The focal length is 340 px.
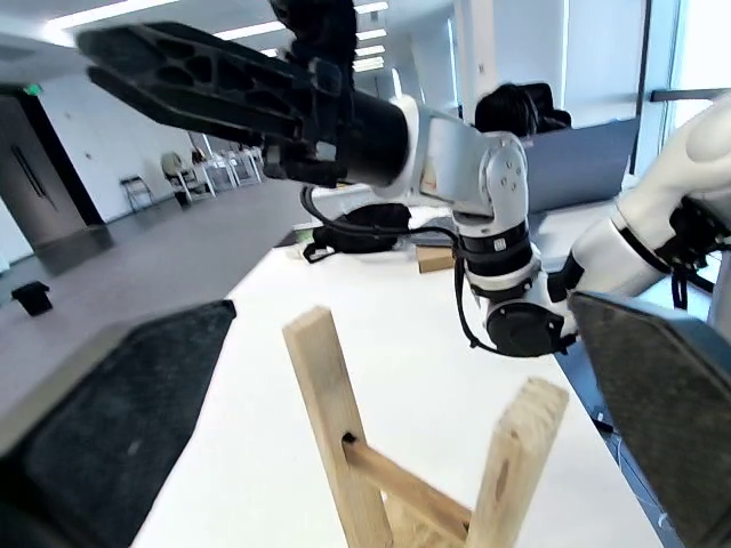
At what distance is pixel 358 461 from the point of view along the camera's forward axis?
20.2cm

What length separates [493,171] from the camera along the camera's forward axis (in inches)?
10.14

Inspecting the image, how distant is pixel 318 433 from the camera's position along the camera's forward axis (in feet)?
0.654

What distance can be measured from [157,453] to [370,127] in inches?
7.56

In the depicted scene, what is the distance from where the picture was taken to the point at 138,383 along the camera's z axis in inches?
2.41

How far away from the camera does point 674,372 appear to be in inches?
2.41

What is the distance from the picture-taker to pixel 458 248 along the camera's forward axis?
33.2 centimetres

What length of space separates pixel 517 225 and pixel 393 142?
0.141m

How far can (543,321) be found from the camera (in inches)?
12.94

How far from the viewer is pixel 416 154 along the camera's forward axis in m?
0.221

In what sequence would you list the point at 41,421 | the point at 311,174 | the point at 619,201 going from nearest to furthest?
1. the point at 41,421
2. the point at 311,174
3. the point at 619,201

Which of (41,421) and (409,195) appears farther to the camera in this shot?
(409,195)

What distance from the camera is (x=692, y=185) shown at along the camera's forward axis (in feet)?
0.793

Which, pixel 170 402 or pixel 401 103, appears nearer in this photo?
pixel 170 402

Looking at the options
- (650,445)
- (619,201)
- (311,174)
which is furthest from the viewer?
(619,201)

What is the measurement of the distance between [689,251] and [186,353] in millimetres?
342

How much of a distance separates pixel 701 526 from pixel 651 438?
15 millimetres

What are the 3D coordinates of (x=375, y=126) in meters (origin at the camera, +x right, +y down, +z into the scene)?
(-0.004, -0.098, 0.206)

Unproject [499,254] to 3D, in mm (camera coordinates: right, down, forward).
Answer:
(105, -34, 308)

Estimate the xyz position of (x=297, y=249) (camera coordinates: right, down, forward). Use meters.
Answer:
(-0.258, -0.130, 1.059)

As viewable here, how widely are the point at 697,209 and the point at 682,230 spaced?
0.058 feet

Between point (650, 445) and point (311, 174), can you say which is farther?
point (311, 174)
